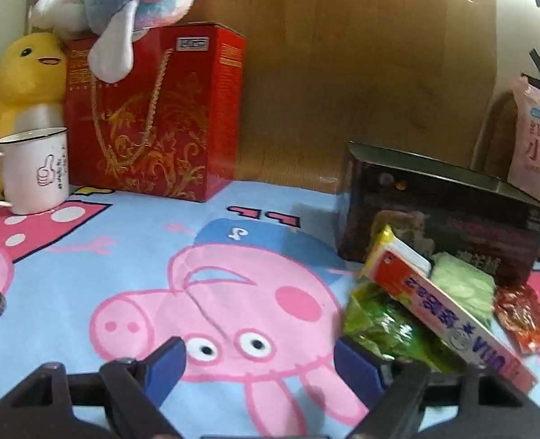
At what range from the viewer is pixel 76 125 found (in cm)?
36.9

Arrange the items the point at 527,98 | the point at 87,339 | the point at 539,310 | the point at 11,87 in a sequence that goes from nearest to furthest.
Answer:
1. the point at 87,339
2. the point at 539,310
3. the point at 11,87
4. the point at 527,98

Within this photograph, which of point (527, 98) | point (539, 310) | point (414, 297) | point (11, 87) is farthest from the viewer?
point (527, 98)

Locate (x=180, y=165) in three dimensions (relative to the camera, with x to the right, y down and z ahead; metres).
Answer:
(-0.098, -0.061, 0.362)

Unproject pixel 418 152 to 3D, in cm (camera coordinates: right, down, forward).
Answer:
(22.1, -10.5, 46.5)

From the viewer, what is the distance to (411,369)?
87mm

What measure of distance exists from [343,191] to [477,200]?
0.124m

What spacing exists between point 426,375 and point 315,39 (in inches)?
17.03

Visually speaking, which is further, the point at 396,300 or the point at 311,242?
the point at 311,242

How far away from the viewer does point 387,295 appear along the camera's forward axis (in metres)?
0.204

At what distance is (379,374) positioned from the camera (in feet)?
0.311

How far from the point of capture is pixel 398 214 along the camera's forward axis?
25.7 centimetres

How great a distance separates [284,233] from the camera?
0.310 meters

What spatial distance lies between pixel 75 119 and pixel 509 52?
25.05 inches

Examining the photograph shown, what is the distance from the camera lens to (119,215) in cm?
31.3

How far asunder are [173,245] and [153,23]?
262 mm

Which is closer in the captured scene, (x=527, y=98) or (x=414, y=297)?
(x=414, y=297)

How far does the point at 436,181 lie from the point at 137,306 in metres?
0.236

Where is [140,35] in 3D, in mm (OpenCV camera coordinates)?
(-140, -208, 313)

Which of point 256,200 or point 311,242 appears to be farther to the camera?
point 256,200

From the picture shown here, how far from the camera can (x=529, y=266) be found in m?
0.253

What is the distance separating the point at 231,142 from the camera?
0.418 m

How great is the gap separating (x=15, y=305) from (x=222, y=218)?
0.673 feet
